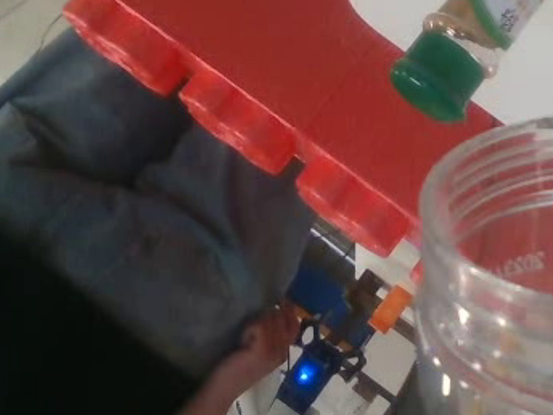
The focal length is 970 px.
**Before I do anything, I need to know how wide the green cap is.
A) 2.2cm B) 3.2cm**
B

